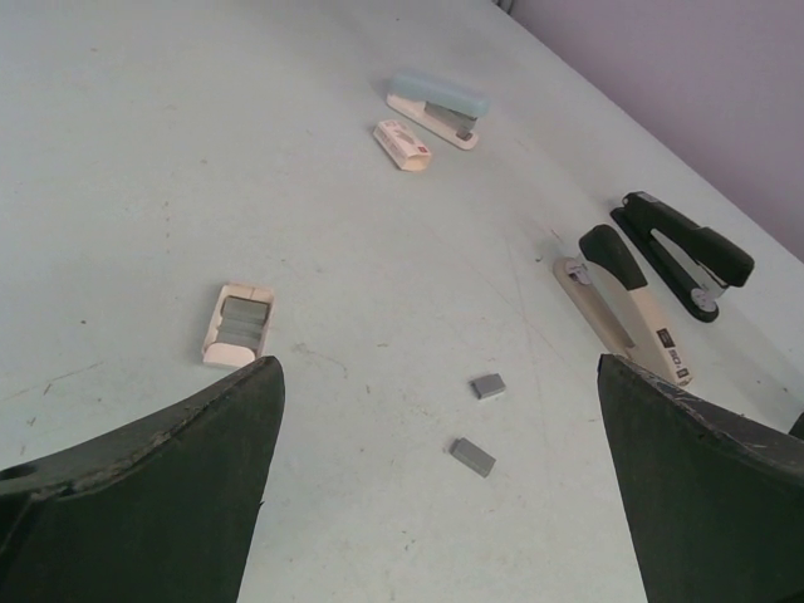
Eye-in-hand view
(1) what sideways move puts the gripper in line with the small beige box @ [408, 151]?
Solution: left by 3.2 cm
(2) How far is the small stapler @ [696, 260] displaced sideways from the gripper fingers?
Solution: right by 24.1 cm
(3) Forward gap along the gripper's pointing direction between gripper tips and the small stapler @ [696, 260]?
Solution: about 27.6 cm
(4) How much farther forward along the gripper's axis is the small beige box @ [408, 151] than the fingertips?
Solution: about 34.2 cm
